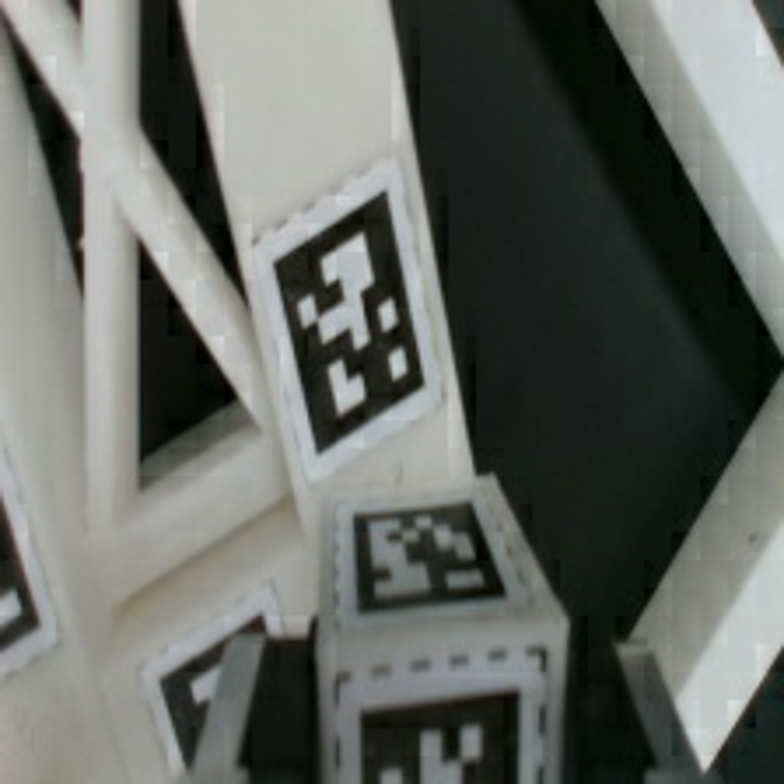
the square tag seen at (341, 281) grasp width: 0.028 metres.
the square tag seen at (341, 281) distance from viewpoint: 0.103 metres.
